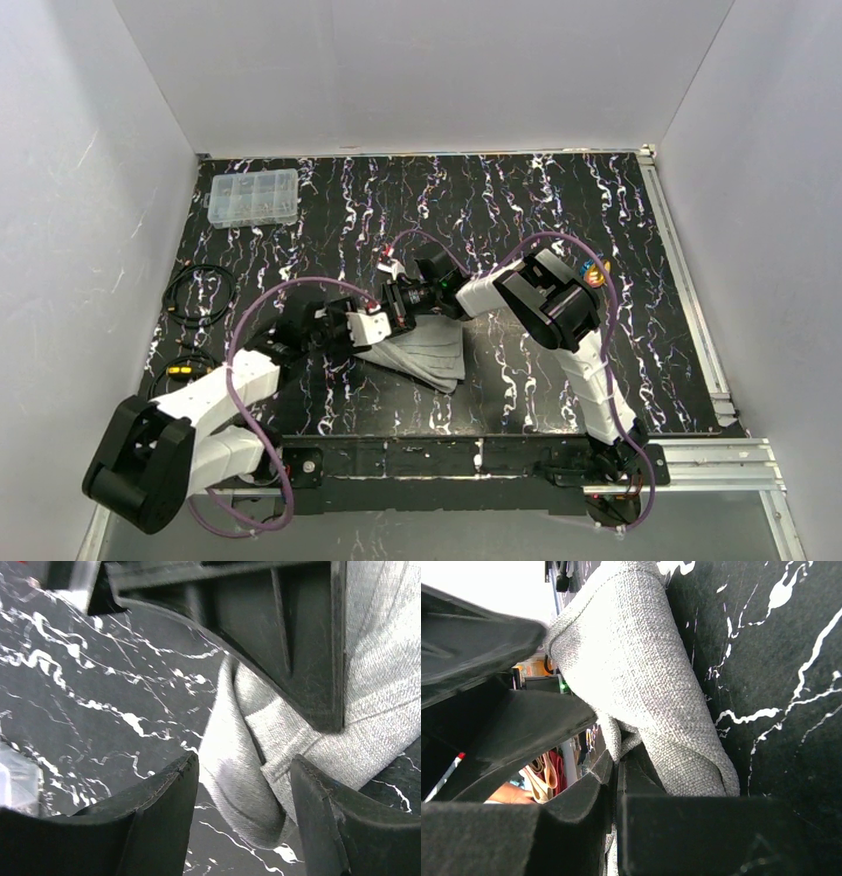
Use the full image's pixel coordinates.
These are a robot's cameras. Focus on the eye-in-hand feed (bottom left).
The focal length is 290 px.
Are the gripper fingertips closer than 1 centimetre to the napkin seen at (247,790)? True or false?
false
